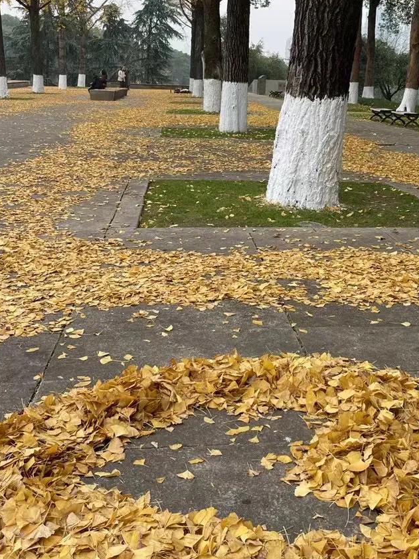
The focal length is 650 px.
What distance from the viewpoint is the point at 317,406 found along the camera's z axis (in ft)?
9.13

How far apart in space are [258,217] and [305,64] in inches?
63.9

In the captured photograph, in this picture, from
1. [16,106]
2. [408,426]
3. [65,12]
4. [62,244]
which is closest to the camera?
[408,426]

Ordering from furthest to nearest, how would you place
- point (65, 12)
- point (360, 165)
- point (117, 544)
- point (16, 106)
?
1. point (65, 12)
2. point (16, 106)
3. point (360, 165)
4. point (117, 544)

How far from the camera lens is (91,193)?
24.4ft

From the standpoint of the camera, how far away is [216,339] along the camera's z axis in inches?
139

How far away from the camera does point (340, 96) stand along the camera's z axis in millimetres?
6341

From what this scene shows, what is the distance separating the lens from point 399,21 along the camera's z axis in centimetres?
3652

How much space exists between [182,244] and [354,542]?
3.68 meters

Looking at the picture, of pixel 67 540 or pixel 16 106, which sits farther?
pixel 16 106

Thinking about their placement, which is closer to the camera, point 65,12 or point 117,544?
point 117,544

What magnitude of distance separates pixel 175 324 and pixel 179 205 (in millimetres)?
3252

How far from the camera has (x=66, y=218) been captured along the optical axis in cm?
627

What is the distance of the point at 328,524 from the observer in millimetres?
2118

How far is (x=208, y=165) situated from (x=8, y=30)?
68142 mm

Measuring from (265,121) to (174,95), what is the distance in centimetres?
1907

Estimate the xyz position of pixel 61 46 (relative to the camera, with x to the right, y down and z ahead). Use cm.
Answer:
(-910, -1434, 3929)

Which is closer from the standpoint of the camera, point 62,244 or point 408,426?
point 408,426

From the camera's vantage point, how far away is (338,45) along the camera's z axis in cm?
612

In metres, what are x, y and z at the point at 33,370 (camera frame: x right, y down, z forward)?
(-0.82, 0.42, 3.20)

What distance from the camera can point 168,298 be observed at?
412 cm

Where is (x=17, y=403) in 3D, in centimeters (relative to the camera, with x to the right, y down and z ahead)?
(-81, 51, 290)

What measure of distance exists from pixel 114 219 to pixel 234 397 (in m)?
3.61
